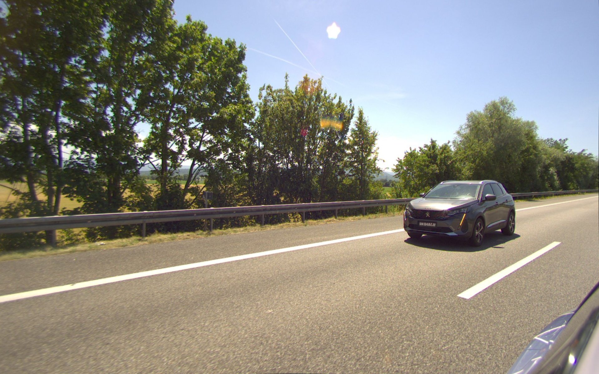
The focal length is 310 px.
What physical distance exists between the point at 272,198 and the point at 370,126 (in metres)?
8.57

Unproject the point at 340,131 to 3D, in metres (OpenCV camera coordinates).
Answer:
(2.70, -3.03, 18.58)

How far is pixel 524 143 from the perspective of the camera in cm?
3477

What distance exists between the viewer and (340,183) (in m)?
20.3

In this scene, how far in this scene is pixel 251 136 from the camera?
1516 cm

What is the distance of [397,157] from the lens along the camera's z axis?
92.2 feet

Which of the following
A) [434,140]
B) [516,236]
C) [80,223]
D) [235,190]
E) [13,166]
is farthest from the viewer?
[434,140]

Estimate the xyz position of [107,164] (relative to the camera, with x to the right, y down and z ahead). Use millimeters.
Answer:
(-6499, -624, 10718)

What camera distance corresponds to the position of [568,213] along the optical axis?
15.3 m

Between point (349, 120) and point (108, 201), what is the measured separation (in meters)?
12.9

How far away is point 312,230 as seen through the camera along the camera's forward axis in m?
9.77

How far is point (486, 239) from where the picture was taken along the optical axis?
775cm

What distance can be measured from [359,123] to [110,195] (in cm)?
1399

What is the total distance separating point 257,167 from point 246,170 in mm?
598

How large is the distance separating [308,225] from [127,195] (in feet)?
23.1

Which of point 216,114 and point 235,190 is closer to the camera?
point 216,114

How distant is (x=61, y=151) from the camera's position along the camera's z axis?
11.0m

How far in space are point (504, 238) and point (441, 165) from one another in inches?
760

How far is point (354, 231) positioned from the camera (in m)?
9.63

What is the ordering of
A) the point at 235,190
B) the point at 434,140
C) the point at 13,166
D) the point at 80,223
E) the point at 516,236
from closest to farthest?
the point at 80,223
the point at 516,236
the point at 13,166
the point at 235,190
the point at 434,140

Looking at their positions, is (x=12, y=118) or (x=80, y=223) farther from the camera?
(x=12, y=118)

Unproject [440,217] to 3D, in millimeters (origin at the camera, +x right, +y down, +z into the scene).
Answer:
(3646, 823, 7759)

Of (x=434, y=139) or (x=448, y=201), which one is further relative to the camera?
(x=434, y=139)
